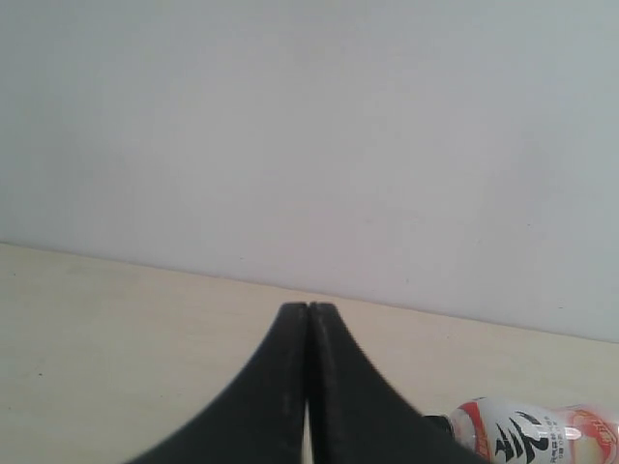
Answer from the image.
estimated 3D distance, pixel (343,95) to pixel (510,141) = 9.2 inches.
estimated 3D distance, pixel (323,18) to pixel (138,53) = 9.3 inches.
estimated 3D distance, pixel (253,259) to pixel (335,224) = 5.2 inches.
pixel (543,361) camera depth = 25.9 inches.
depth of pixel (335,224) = 27.1 inches.
